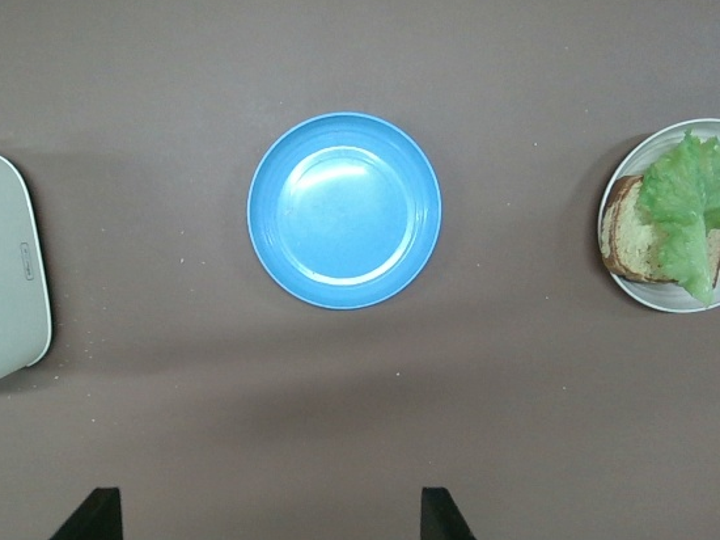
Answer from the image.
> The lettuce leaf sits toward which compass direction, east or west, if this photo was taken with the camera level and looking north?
east
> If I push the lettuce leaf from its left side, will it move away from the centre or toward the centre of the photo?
away from the centre
